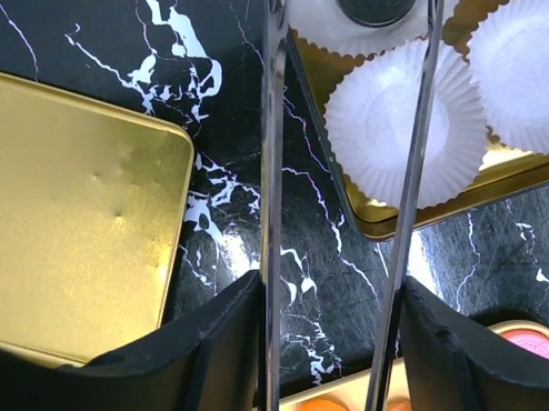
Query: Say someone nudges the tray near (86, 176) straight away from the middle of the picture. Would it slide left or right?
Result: Left
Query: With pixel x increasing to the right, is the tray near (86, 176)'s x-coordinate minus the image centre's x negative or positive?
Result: Negative
